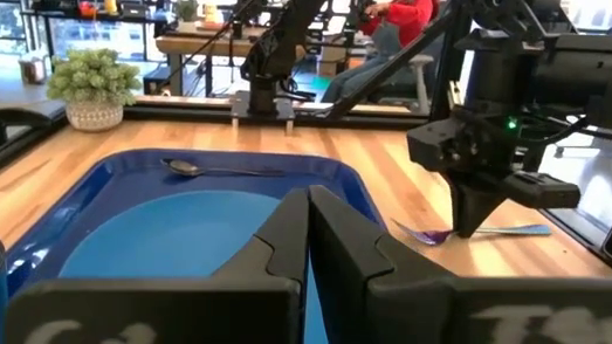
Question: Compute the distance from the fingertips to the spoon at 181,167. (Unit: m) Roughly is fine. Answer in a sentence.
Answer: The gap is 0.43 m.

